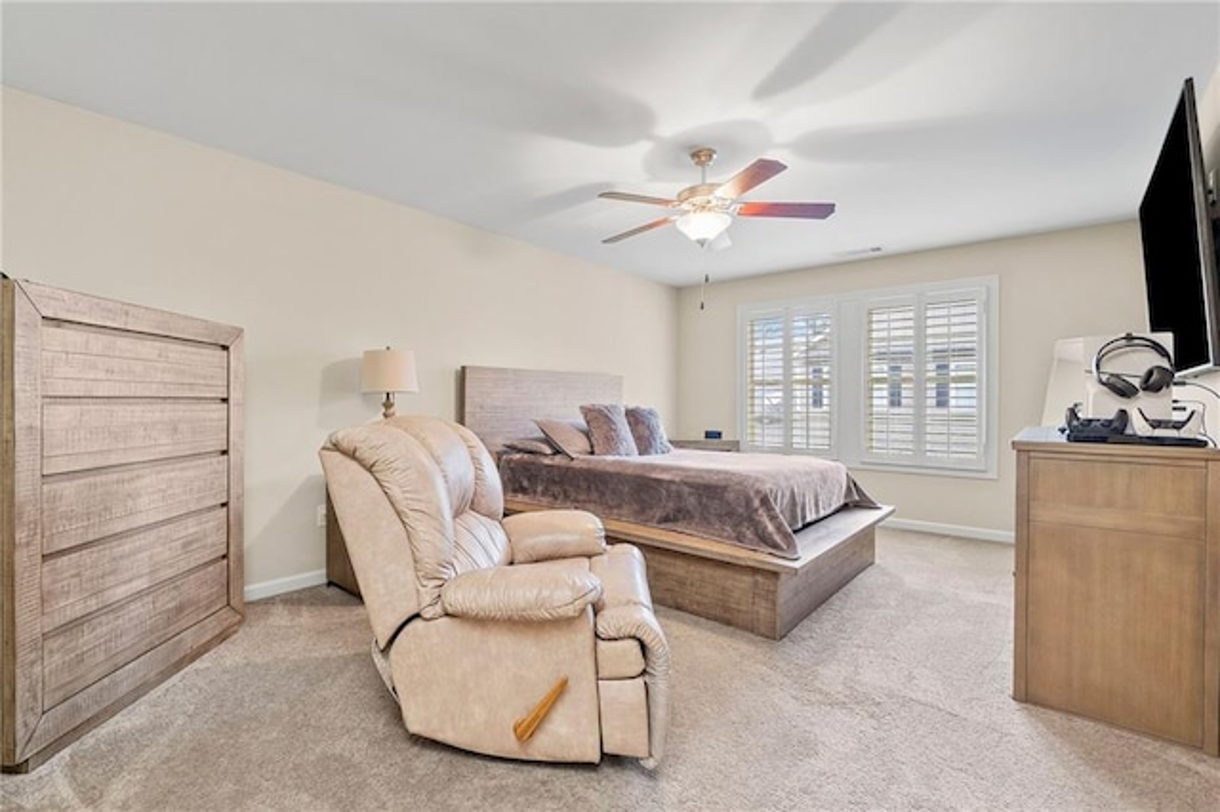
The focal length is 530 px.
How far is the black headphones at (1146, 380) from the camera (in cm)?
197.1
